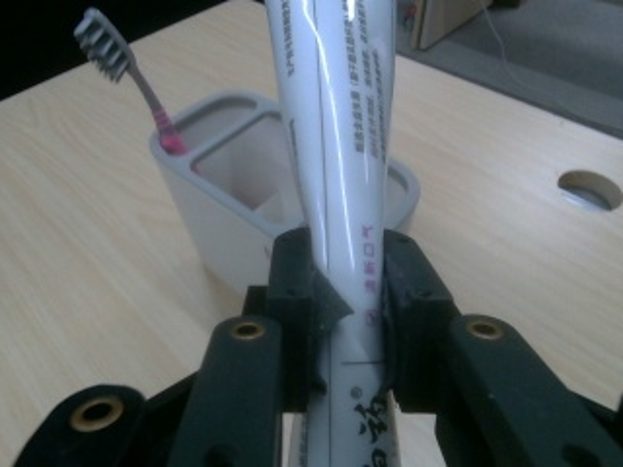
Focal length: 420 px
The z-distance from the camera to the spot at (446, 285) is 0.305m.
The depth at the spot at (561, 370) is 0.264m.
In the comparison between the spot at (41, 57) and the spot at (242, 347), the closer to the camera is the spot at (242, 347).
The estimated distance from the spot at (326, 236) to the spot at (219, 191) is 0.129m.
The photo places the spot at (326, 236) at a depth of 0.094m.
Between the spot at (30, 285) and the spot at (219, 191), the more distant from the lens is the spot at (30, 285).
